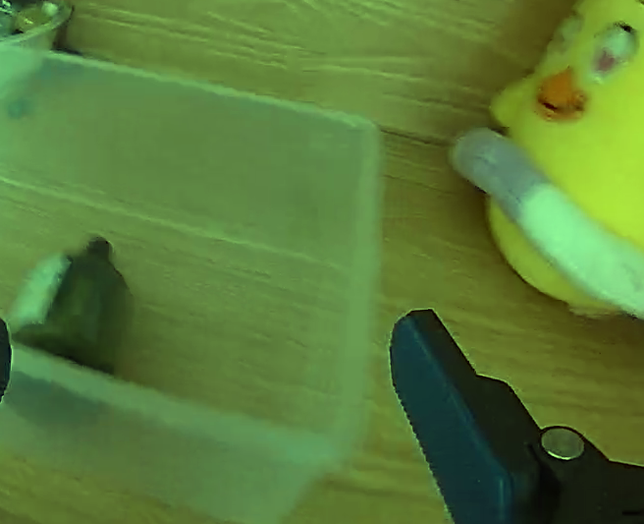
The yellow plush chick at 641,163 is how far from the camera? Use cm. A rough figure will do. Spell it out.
Twenty-three centimetres
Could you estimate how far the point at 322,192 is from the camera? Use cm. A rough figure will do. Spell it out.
Twenty-eight centimetres
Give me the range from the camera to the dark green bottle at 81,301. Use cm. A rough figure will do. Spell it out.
Twenty centimetres
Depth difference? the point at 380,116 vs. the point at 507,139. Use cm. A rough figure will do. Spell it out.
Twelve centimetres
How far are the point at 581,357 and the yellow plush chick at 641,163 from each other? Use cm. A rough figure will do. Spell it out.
Eleven centimetres
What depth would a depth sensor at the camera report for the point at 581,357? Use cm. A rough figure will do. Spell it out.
Twenty-nine centimetres
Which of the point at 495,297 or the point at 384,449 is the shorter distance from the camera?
The point at 384,449
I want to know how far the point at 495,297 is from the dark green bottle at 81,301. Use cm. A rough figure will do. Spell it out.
Twenty-one centimetres
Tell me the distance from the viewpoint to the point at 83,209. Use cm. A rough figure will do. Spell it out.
Twenty-nine centimetres
